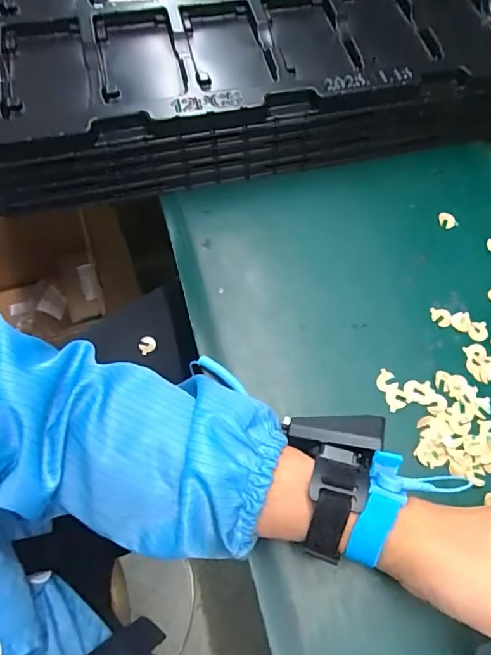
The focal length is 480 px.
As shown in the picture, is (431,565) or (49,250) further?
(49,250)

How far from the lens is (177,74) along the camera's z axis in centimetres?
50.3

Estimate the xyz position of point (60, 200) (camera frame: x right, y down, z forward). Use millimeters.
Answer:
(-172, -122, 463)

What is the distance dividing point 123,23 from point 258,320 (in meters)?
0.324

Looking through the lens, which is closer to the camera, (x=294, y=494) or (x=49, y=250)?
(x=294, y=494)

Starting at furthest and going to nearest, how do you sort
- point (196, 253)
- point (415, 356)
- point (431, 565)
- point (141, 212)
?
point (141, 212)
point (196, 253)
point (415, 356)
point (431, 565)

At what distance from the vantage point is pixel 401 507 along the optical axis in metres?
0.285

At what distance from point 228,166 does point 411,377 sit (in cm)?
26.6

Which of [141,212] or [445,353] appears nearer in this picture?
[445,353]

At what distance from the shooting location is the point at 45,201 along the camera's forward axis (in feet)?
1.504

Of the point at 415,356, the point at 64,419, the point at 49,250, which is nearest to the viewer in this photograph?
the point at 64,419

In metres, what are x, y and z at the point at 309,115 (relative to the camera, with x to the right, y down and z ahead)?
(0.061, -0.200, 0.433)

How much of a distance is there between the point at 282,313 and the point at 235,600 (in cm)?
77.8

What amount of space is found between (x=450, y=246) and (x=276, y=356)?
207mm

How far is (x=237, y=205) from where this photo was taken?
48.3 cm

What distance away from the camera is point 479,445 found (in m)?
0.368

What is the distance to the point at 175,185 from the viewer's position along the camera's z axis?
0.477 m

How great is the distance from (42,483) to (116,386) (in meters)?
0.072

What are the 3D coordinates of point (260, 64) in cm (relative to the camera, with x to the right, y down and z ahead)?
(1.7, -26.9, 47.3)

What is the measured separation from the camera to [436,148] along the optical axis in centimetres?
50.3

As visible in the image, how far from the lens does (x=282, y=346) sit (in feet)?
1.363

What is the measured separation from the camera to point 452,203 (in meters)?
0.465

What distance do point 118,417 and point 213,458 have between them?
0.075 metres
